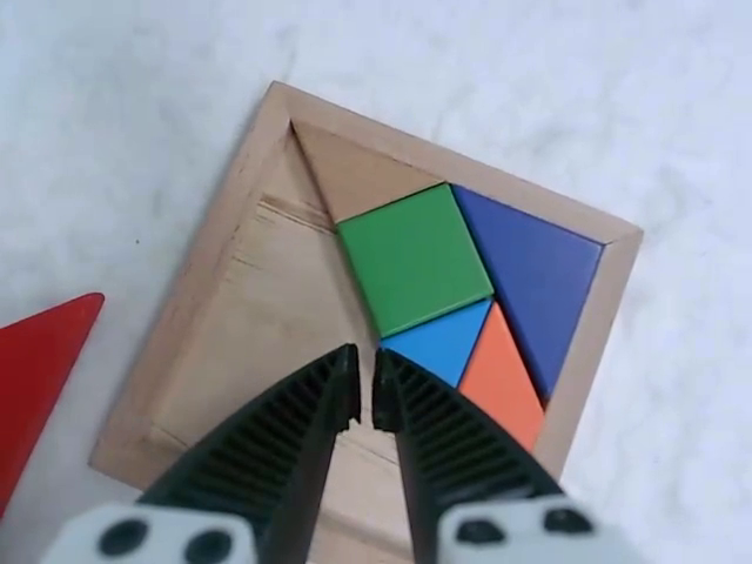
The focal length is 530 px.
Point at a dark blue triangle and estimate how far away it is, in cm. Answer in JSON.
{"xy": [535, 282], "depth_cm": 14.5}
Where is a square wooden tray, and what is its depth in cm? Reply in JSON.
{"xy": [219, 253], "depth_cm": 15.0}
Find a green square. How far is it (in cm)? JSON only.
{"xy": [415, 257], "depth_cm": 14.6}
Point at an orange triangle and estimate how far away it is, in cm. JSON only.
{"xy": [505, 382], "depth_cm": 14.1}
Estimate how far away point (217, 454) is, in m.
0.091
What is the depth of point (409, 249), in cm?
14.6
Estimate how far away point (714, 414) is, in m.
0.149
